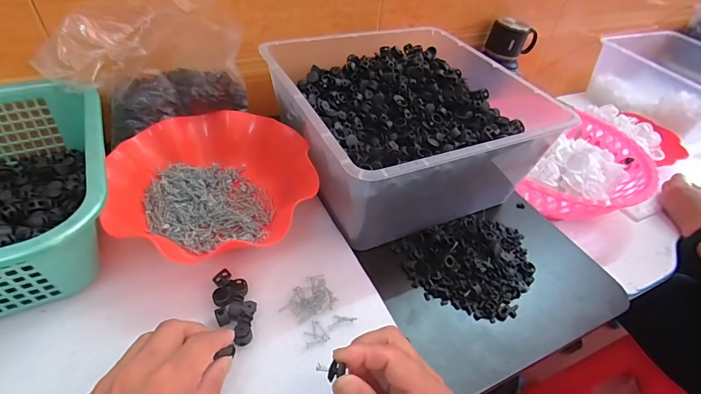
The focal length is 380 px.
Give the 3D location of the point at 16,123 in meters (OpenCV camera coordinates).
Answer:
(-0.408, -0.090, 0.464)

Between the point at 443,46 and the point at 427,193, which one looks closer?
the point at 427,193

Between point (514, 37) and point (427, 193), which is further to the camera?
point (514, 37)

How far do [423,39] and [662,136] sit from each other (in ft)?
1.861

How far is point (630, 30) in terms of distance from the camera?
1037 mm

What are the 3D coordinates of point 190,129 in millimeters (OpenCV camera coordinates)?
(-203, -85, 481)

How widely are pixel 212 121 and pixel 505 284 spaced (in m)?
0.405

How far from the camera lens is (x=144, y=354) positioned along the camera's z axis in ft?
0.847

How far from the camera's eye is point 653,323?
687 mm

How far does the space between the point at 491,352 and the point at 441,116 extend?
0.297 metres

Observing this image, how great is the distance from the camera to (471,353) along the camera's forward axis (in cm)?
36.5

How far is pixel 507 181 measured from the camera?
523 mm

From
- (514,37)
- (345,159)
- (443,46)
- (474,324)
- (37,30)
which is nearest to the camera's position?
(345,159)

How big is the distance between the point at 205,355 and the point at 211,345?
0.034ft

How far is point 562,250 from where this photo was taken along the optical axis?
1.545ft

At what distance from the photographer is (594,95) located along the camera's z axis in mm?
945

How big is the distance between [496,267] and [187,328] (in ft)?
1.049

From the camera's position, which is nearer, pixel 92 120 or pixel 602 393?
pixel 92 120

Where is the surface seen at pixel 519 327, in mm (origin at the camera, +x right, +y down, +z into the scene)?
(174, 134, 391)

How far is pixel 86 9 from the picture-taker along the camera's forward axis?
17.38 inches

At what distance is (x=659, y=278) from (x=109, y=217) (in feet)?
2.420

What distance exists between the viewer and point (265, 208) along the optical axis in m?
0.458

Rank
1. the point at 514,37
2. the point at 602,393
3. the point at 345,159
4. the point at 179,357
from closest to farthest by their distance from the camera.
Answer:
the point at 179,357 < the point at 345,159 < the point at 514,37 < the point at 602,393
